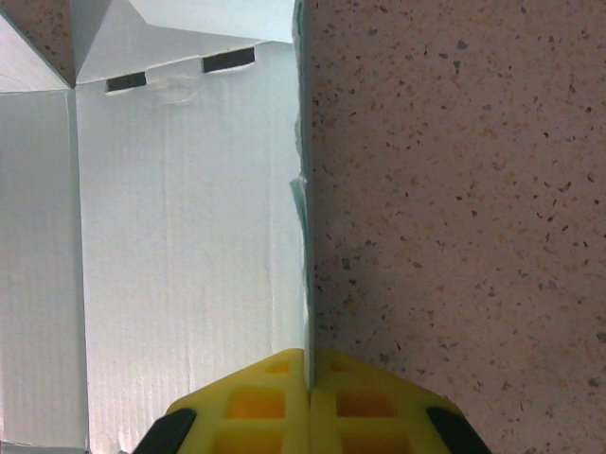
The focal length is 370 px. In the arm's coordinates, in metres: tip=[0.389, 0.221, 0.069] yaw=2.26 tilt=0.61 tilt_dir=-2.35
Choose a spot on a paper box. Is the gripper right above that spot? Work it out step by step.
Paper box: pixel (154, 251)
Where the gripper would land: (319, 336)
Offset right in the picture ≈ -0.064 m
Offset up in the picture ≈ 0.034 m
Picture right, in the arm's axes = (cos(yaw), sin(yaw)) = (cos(2.26), sin(2.26)) = (-0.636, 0.772)
Picture up, in the arm's axes = (-sin(yaw), cos(yaw)) = (-0.772, -0.636)
Move = offset right × picture right + offset up × picture up = -0.064 × (-0.636, 0.772) + 0.034 × (-0.772, -0.636) = (0.014, -0.071) m
Goal = tip + move = (0.389, 0.221) + (0.014, -0.071) = (0.403, 0.150) m
Length of the move = √(0.014² + (-0.071)²) = 0.072 m
Lined up (within 0.02 m)? 0.072 ≥ 0.02, so no
